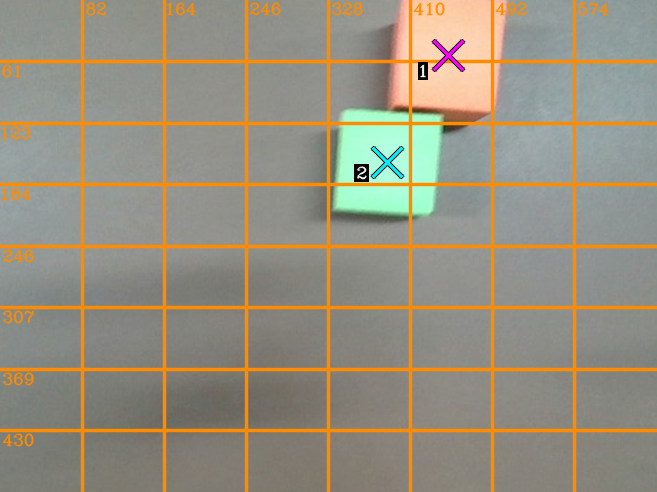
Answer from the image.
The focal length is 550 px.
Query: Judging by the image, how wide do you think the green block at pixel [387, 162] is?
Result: 6.4 cm
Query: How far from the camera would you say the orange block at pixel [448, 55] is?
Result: 32.7 cm
